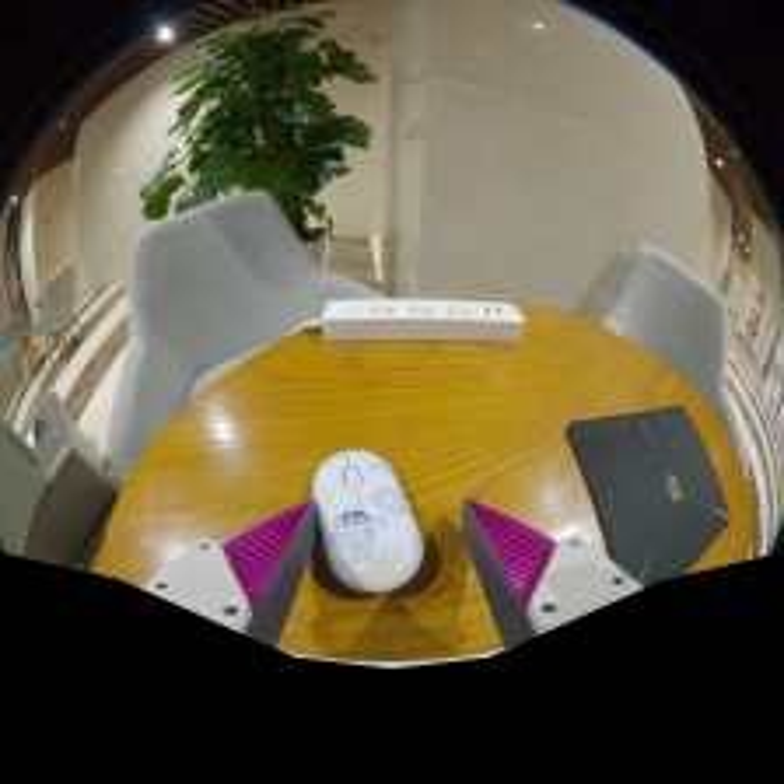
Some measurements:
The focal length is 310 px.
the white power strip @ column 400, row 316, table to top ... 2.8 cm
